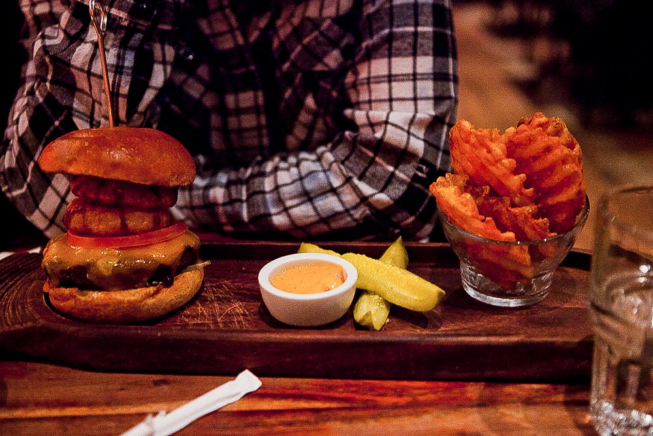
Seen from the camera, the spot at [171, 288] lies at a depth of 563 mm.
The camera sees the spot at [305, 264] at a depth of 589 mm.
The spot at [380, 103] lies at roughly 741 mm from the camera.
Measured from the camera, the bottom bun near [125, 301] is 545 mm away.
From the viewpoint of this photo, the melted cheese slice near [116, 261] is 549 mm away.
